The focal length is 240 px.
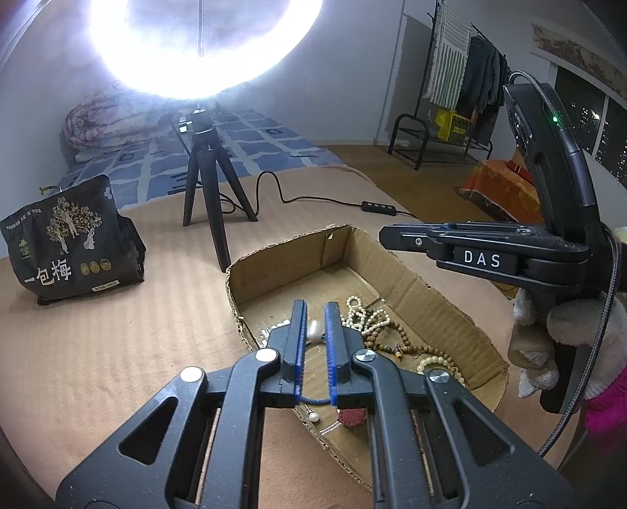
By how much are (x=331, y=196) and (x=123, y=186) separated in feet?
1.705

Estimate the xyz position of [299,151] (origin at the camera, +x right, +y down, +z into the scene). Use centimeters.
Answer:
(-4.6, -29.1, 69.2)

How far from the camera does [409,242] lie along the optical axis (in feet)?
0.509

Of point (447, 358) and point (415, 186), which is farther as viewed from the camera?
point (415, 186)

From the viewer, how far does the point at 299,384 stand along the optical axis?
0.229ft

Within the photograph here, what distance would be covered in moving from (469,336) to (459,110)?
2.342m

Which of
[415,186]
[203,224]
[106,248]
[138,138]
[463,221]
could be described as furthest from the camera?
[415,186]

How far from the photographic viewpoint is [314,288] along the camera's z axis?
0.924ft

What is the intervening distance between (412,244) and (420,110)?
2277 millimetres

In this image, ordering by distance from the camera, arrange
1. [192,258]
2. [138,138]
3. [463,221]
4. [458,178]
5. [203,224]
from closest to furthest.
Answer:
1. [192,258]
2. [203,224]
3. [138,138]
4. [463,221]
5. [458,178]

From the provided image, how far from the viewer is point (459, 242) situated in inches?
3.96

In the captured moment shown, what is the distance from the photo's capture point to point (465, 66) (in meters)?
1.299

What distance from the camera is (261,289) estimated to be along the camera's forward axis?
0.854 ft

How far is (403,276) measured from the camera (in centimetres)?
25.3

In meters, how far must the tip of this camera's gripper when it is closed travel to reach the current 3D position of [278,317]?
0.127

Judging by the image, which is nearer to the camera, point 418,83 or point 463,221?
point 463,221

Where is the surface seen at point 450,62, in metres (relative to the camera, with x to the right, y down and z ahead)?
(1.050, -1.441, 1.227)

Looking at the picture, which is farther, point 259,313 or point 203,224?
point 203,224

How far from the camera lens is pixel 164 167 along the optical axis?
1.813ft

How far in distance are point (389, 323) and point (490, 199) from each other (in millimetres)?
1509

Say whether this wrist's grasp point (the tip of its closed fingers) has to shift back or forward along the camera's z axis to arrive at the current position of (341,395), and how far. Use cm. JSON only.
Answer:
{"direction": "back", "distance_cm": 6.6}

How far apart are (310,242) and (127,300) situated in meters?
0.246

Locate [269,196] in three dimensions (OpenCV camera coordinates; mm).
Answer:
(-86, -97, 445)

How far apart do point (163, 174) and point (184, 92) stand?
0.414 m

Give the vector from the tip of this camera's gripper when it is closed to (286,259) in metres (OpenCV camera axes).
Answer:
(-0.030, -0.022, 0.131)

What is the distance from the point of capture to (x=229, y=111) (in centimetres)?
119.6

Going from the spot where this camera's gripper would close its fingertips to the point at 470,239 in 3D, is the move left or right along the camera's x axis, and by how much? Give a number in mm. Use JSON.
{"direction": "right", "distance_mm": 71}
